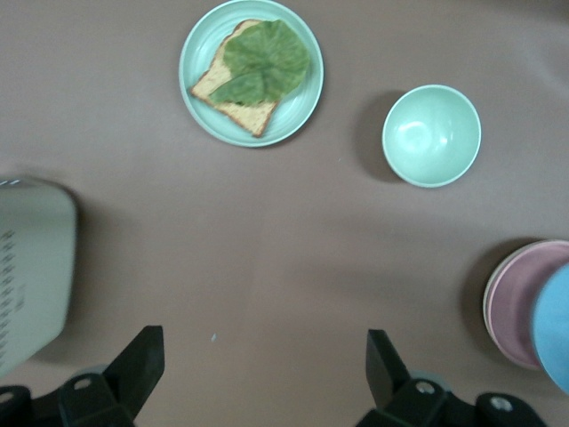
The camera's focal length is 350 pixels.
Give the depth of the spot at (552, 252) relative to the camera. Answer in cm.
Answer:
~49.4 cm.
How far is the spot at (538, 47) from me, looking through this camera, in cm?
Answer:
~49.9 cm.
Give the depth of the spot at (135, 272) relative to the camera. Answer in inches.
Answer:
~20.8 in.
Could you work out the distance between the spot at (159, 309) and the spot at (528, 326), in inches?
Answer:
~20.9 in.
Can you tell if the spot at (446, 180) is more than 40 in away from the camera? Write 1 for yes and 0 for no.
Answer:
0
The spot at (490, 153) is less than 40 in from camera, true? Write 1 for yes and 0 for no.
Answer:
1
